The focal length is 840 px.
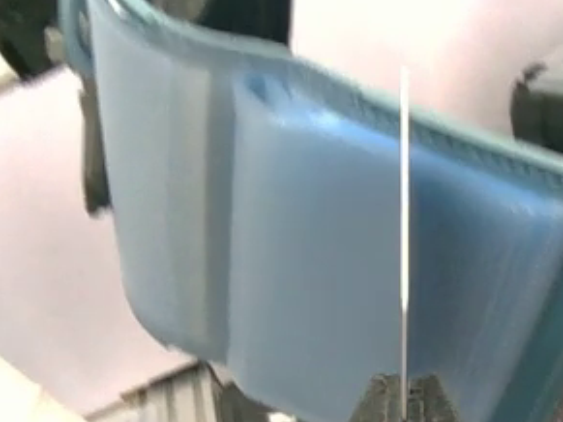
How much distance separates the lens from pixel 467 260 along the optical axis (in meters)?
0.15

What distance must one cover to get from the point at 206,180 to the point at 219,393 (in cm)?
71.7

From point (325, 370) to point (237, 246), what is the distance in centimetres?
3.5

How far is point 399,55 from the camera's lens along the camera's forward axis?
2.644 ft

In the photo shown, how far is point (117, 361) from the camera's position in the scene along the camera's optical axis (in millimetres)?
899

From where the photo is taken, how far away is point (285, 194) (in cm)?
16.9

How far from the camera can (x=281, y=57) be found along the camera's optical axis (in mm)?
163

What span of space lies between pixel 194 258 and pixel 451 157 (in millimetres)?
72

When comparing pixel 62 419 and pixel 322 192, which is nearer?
pixel 322 192

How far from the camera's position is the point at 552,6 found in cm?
80.5

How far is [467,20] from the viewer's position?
0.80m

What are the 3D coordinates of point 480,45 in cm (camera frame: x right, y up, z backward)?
(19.4, 16.0, -81.1)

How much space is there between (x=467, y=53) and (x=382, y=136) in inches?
27.34

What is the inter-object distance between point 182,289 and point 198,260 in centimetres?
1.2

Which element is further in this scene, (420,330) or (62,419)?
(62,419)

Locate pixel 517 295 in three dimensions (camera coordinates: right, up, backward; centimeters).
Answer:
(4.3, -1.5, -14.8)

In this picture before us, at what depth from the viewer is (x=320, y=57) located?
0.80 meters

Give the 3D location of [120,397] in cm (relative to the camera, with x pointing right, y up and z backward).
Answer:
(-16.8, -20.0, -91.7)

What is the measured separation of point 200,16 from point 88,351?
0.70 metres

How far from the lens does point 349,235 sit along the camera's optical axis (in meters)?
0.17
